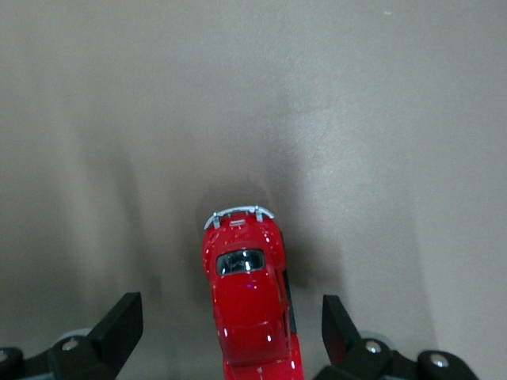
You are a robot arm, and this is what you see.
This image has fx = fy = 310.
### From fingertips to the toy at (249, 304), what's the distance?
3 centimeters, roughly.

